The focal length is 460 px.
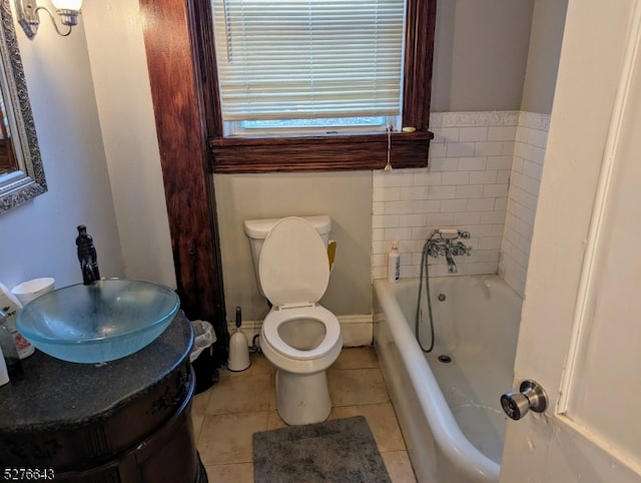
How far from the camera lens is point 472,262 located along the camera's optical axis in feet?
8.43

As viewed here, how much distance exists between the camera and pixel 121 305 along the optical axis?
4.60ft

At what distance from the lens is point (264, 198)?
235 cm

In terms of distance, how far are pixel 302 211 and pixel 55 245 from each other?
45.9 inches

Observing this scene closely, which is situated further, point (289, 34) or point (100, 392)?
point (289, 34)

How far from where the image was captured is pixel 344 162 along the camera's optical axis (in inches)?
90.6

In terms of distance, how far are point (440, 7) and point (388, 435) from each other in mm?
1967

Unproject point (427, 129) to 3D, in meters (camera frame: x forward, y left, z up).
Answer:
(2.28, -0.53, 0.56)

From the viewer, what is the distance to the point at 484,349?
247 centimetres

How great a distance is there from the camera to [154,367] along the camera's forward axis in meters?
1.16

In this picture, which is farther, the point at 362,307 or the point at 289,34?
the point at 362,307

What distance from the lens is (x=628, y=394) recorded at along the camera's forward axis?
62cm

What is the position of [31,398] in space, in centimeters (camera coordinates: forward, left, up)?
(106, 67, -36)

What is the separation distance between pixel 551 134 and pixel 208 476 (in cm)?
178

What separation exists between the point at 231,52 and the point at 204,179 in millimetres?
625

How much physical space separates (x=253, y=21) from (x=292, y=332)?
58.6 inches

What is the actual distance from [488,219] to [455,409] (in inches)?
40.1

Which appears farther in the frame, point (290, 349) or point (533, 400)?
point (290, 349)

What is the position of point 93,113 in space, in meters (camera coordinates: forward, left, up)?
(1.96, 0.98, 0.55)

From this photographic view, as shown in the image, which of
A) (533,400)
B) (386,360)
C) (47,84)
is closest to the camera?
(533,400)

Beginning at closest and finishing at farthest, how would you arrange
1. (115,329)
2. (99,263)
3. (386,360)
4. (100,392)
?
(100,392), (115,329), (99,263), (386,360)

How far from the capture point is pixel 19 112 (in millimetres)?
1393

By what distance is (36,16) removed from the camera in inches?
57.6
